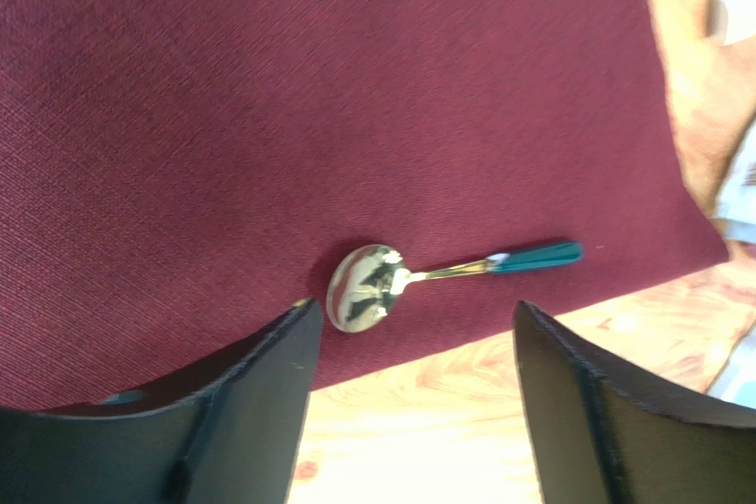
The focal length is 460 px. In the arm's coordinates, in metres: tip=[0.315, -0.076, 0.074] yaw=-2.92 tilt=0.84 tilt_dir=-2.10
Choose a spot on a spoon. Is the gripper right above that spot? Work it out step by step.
Spoon: pixel (373, 277)
Going straight down, the gripper lands at: (326, 261)
Error right in the image: about 0.018 m
Error up in the image: about -0.008 m
Image right, in the arm's axes = (cos(yaw), sin(yaw)) = (cos(-2.92), sin(-2.92)) = (-0.976, -0.220)
Image up, in the arm's axes = (-sin(yaw), cos(yaw)) = (0.220, -0.976)
Move = error right * image right + error up * image up = 0.018 * (-0.976, -0.220) + (-0.008) * (0.220, -0.976) = (-0.019, 0.004) m
Target = tip + move = (0.315, -0.076) + (-0.019, 0.004) = (0.296, -0.072) m
Length of the move = sqrt((-0.019)^2 + 0.004^2) = 0.019 m
Lined up (within 0.02 m)? 0.019 < 0.02, so yes
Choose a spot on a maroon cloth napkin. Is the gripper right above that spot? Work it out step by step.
Maroon cloth napkin: pixel (216, 138)
Going straight down, the gripper lands at: (326, 261)
Error right in the image: about -0.040 m
Error up in the image: about 0.053 m
Image right, in the arm's axes = (cos(yaw), sin(yaw)) = (cos(-2.92), sin(-2.92)) = (-0.976, -0.220)
Image up, in the arm's axes = (-sin(yaw), cos(yaw)) = (0.220, -0.976)
Move = error right * image right + error up * image up = -0.040 * (-0.976, -0.220) + 0.053 * (0.220, -0.976) = (0.051, -0.043) m
Target = tip + move = (0.315, -0.076) + (0.051, -0.043) = (0.366, -0.119) m
Length of the move = sqrt(0.051^2 + (-0.043)^2) = 0.067 m
Lined up (within 0.02 m)? 0.067 >= 0.02, so no
